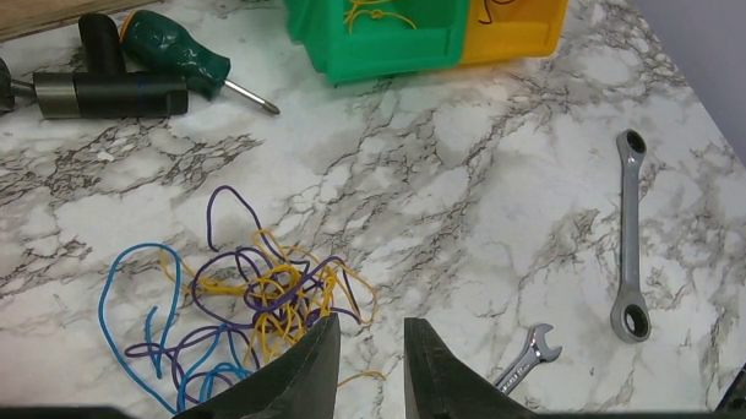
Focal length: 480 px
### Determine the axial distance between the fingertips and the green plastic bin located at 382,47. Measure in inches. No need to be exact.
10

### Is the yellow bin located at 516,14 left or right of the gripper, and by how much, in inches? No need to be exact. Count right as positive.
+5

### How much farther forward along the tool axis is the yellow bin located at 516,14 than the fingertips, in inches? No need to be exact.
15

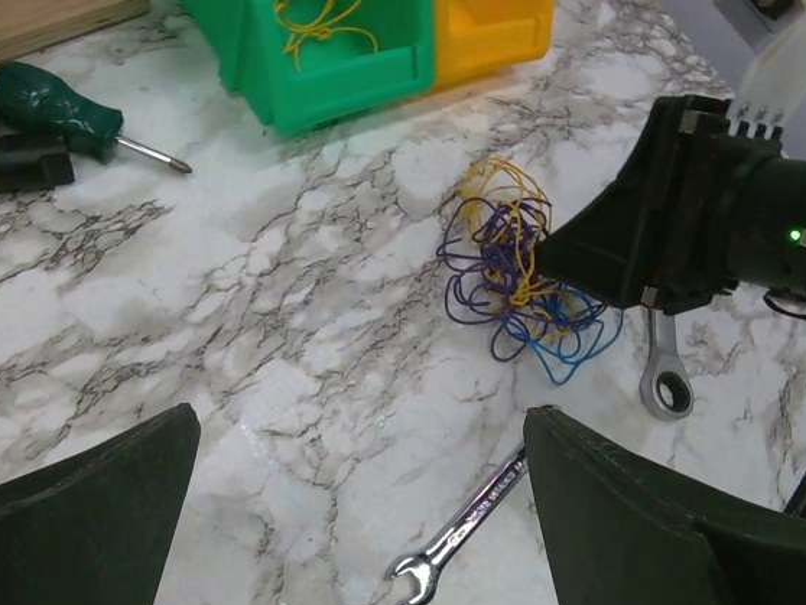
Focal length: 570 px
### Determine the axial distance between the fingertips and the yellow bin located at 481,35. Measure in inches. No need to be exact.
13

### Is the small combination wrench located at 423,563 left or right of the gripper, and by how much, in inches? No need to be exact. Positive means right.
+1

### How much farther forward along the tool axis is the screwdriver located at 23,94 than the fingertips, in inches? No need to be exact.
7

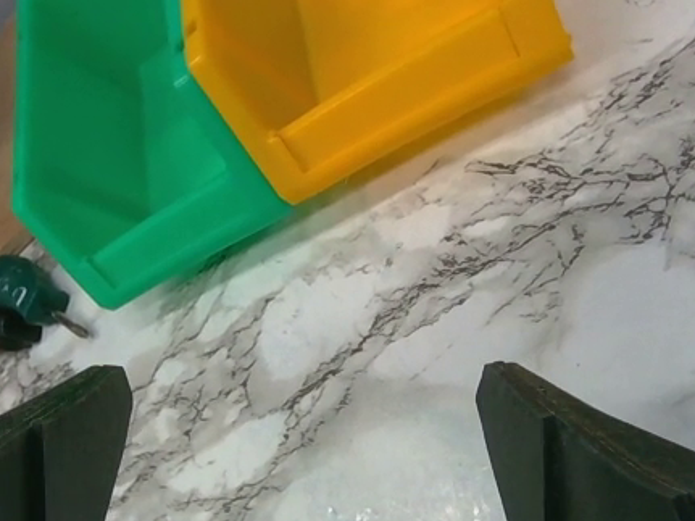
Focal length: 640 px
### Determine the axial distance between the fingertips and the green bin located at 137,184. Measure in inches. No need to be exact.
8

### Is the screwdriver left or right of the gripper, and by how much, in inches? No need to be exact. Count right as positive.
-7

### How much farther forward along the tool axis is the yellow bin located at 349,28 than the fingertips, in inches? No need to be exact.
8

